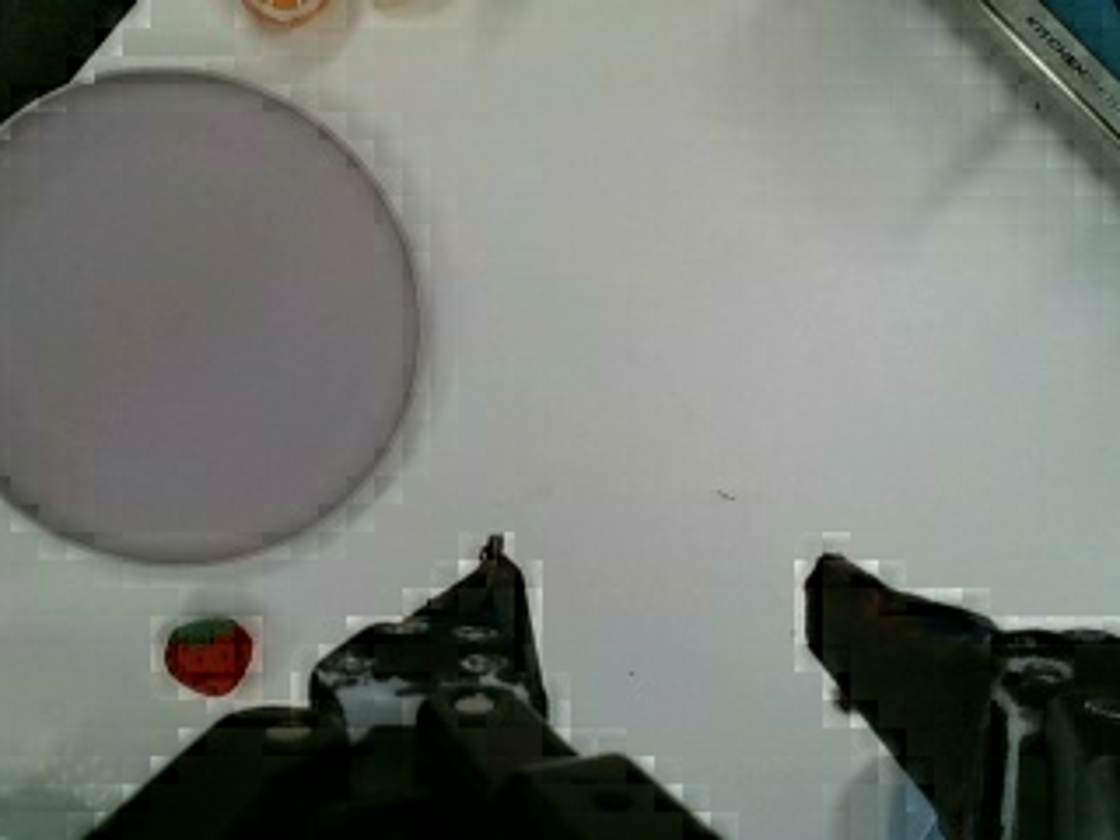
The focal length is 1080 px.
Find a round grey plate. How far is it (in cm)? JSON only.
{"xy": [173, 316], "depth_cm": 49.1}
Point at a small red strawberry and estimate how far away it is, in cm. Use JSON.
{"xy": [211, 652], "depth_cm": 50.3}
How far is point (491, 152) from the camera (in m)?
0.511
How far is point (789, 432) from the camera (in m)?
0.527
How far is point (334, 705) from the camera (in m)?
0.120
